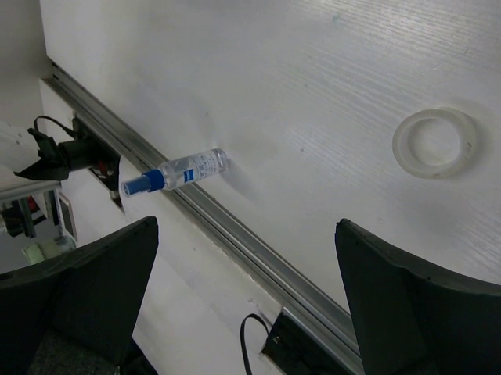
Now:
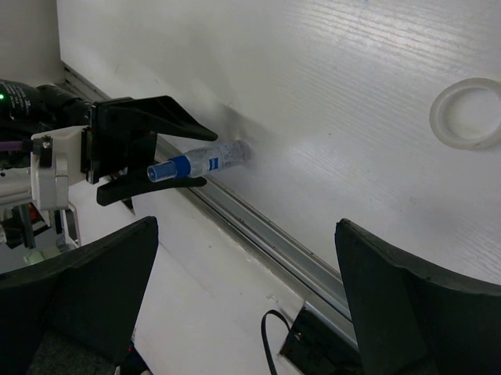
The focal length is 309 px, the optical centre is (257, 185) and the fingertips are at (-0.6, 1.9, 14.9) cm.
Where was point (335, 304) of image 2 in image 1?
[312, 310]
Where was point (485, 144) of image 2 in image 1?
[445, 175]
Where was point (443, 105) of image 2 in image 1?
[406, 132]
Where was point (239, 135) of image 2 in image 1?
[217, 143]
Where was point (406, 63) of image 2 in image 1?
[371, 86]
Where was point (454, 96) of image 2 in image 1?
[416, 124]
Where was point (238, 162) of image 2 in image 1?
[214, 171]
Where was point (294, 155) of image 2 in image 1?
[270, 168]
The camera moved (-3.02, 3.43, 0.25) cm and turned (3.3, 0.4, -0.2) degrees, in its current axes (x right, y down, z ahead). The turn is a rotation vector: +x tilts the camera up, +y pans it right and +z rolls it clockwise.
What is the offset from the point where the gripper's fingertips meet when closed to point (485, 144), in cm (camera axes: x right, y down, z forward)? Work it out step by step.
In image 1: (445, 175)
Lens distortion: small
Corrected for the turn = (445, 175) rotated by (-3.3, -0.4, 0.2) degrees = (442, 193)
Disparity in y = 193 - 144 = 49 px
Pixels from centre = 193 - 185 = 8 px
Depth = (focal length · move down - pixels from centre · move ahead) / disparity = (309 · 3.43 - 8 · 0.25) / 49 = (1059.87 - 2) / 49 = 1057.87 / 49 = 21.6 cm
Right of the camera ≈ 16.2 cm
Down from the camera ≈ -2.9 cm
Offset = (right, down, depth) - fingertips = (16.2, -2.9, 21.6) - (-0.6, 1.9, 14.9) = (16.8, -4.8, 6.7) cm
Is that point where the fingertips would close? no
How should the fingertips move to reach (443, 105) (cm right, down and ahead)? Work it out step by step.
In image 1: (406, 132)
Lens distortion: small
Corrected for the turn = (406, 132) rotated by (-3.3, -0.4, 0.2) degrees = (402, 151)
Disparity in y = 151 - 105 = 46 px
Pixels from centre = 151 - 185 = -34 px
Depth = (focal length · move down - pixels from centre · move ahead) / disparity = (309 · 3.43 - (-34) · 0.25) / 46 = (1059.87 - (-8.5)) / 46 = 1068.37 / 46 = 23.2 cm
Right of the camera ≈ 14.1 cm
Down from the camera ≈ -6.1 cm
Offset = (right, down, depth) - fingertips = (14.1, -6.1, 23.2) - (-0.6, 1.9, 14.9) = (14.7, -8.0, 8.3) cm
Is that point where the fingertips would close? no
